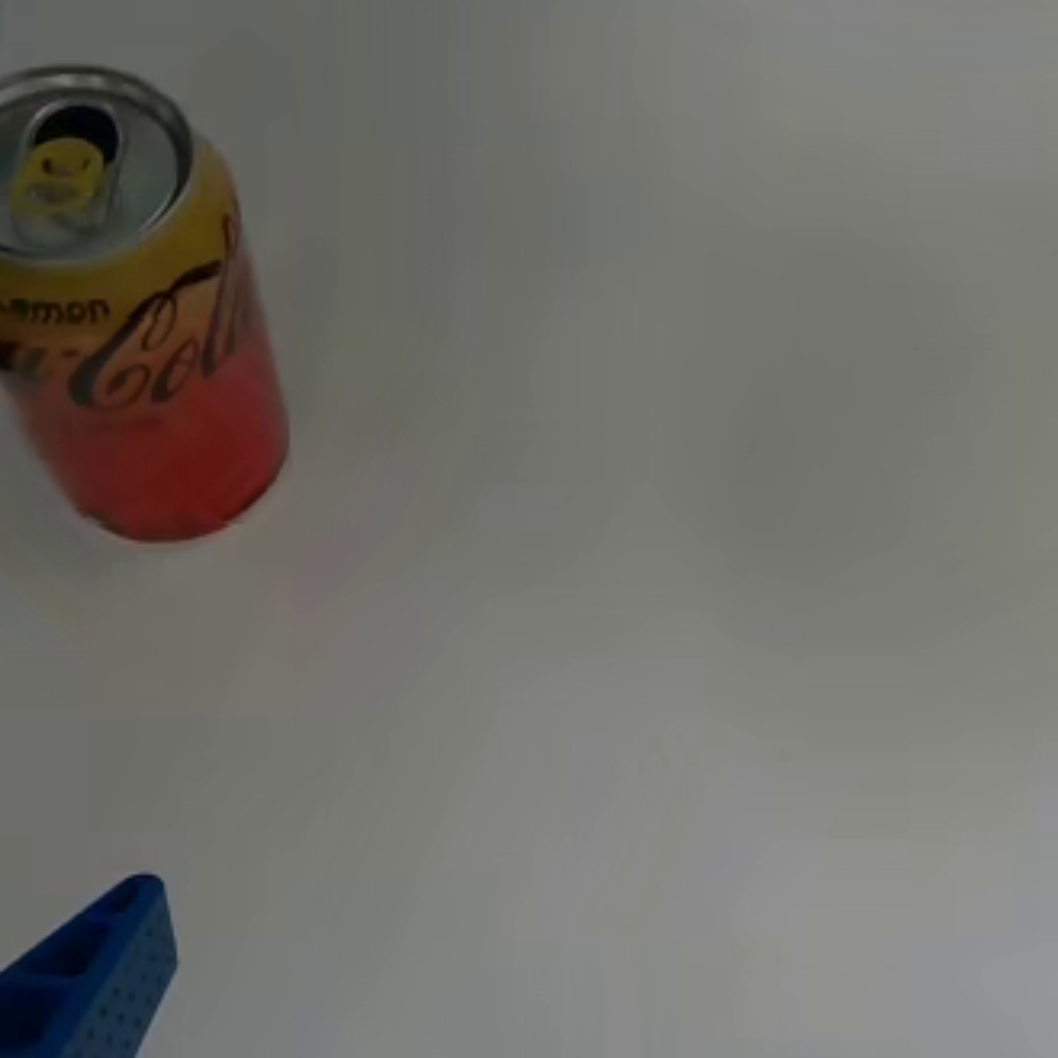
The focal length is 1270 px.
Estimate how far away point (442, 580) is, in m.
0.360
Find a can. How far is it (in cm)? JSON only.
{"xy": [107, 271], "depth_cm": 25.7}
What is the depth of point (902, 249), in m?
0.444
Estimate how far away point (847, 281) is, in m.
0.435
